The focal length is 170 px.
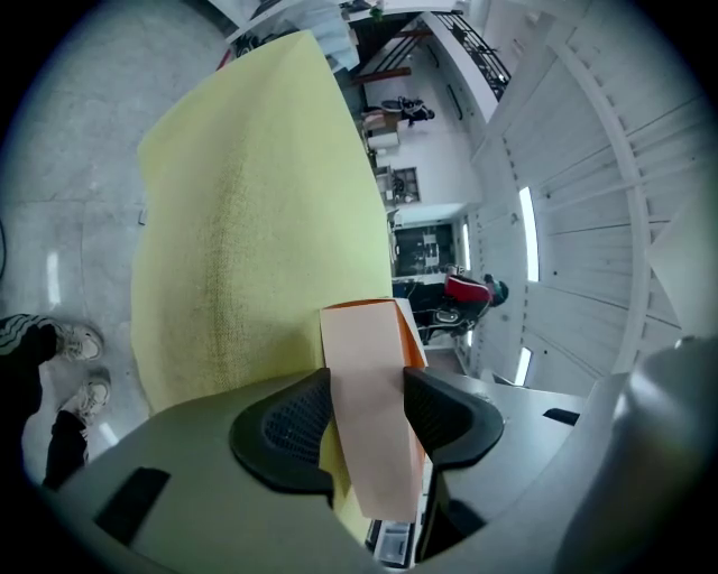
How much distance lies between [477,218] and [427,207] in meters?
1.465

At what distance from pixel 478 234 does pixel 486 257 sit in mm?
725

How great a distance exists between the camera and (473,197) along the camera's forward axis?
3.321 m

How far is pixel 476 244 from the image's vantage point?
422.2cm

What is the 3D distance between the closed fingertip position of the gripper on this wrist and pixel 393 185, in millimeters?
4095

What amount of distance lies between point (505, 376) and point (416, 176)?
4870 millimetres

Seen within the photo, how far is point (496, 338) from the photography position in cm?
332.7

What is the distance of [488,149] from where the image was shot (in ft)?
8.117

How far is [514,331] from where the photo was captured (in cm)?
260.0

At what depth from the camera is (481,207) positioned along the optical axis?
3505mm

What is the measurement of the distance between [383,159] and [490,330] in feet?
16.244

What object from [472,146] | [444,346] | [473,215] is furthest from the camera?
[444,346]

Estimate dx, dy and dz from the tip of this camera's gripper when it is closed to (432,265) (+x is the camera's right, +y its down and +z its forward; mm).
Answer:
(2428, -818, 5727)

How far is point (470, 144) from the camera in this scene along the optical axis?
296.9cm

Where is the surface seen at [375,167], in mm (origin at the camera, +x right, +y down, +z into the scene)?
(250, -2762, 3477)

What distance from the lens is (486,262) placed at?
3.748m

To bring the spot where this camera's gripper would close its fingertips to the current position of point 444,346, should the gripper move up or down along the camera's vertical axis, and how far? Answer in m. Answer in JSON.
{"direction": "down", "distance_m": 2.122}

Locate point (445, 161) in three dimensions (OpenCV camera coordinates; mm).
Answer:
(1907, -2923, 3243)

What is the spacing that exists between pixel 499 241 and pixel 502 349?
235.0 cm

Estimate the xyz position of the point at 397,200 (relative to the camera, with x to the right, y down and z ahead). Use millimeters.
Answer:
(760, -1979, 3615)

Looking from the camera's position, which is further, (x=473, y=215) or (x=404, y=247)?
(x=404, y=247)

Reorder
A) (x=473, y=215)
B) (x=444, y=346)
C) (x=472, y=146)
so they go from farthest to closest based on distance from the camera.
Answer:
(x=444, y=346) > (x=473, y=215) > (x=472, y=146)

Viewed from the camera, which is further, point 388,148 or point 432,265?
point 432,265

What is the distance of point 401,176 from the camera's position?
3538 millimetres

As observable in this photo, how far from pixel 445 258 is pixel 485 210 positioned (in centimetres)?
245.2
